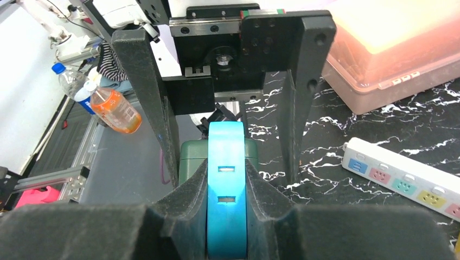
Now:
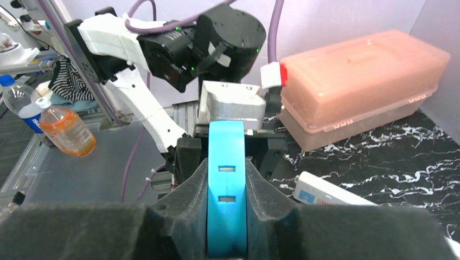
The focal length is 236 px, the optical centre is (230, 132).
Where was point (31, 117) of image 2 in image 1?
[84, 100]
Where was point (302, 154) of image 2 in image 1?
[353, 117]
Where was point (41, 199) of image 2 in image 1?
[101, 172]
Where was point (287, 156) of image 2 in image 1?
[334, 121]
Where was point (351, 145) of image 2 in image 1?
[417, 104]
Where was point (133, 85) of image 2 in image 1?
[159, 59]
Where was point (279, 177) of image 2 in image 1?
[325, 145]
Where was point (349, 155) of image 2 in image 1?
[415, 116]
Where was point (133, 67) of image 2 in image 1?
[158, 39]
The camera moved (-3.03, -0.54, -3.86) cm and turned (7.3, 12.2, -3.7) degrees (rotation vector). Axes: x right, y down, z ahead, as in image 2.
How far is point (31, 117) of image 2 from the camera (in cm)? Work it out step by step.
Match in image 1: (84, 100)
Lens distortion: small
Corrected for the turn = (84, 100) rotated by (-7.3, -12.2, 3.7) degrees = (7, 115)
Shift in x = 7 - 31 = -24 px
Pixels from centre = 7 - 230 = -223 px
Depth = (focal length · move right - pixels from centre · move ahead) / shift = (236 · (-3.03) - (-223) · (-3.86)) / (-24) = (-715.08 - 860.78) / (-24) = -1575.86 / (-24) = 65.7 cm
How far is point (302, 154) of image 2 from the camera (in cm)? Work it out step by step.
Match in image 1: (353, 117)
Lens distortion: small
Corrected for the turn = (353, 117) rotated by (-7.3, -12.2, 3.7) degrees = (295, 153)
Shift in x = 295 - 302 = -7 px, too small to triangulate
Estimated depth ≈ 67.7 cm
